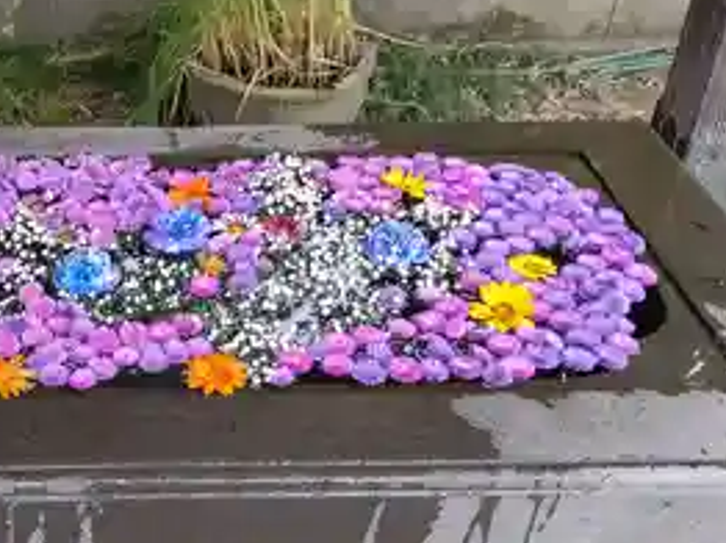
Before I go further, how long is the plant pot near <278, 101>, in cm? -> It's about 28 cm long.
